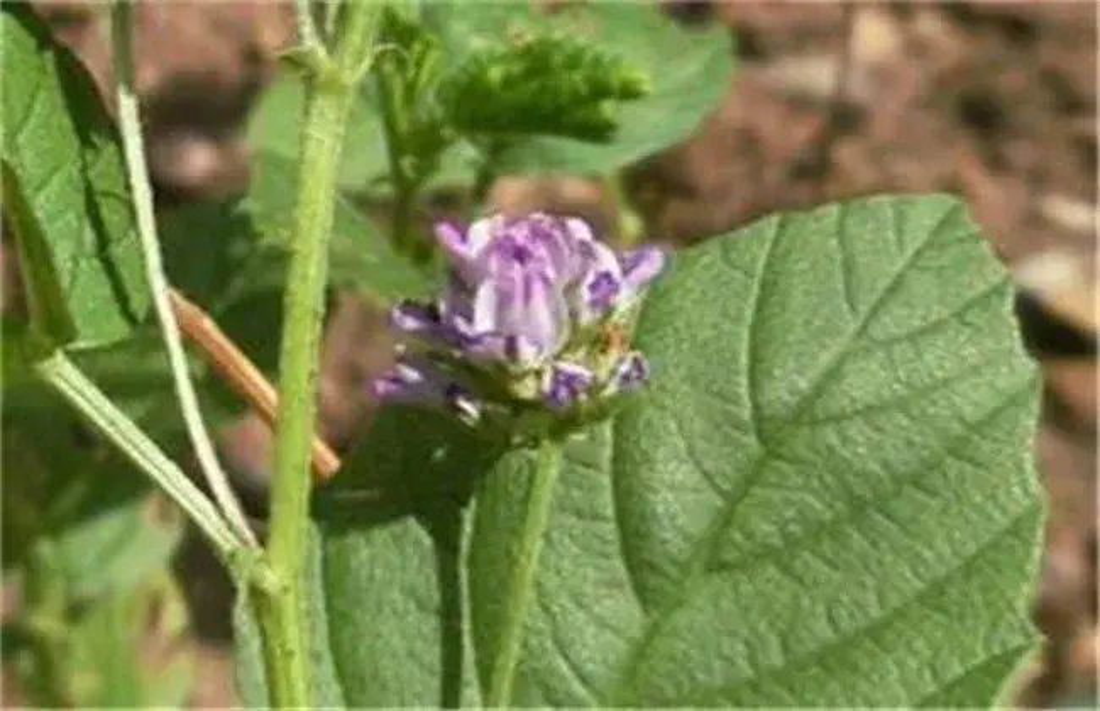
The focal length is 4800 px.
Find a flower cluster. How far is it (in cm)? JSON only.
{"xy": [523, 322], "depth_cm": 29.6}
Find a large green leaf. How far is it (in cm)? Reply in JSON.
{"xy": [740, 496], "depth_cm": 30.5}
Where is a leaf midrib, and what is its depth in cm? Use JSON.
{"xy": [765, 454], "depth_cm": 30.4}
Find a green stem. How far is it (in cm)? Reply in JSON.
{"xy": [523, 573], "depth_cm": 29.5}
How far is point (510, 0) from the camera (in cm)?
38.8
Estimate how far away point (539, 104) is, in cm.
36.5
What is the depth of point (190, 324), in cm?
31.5
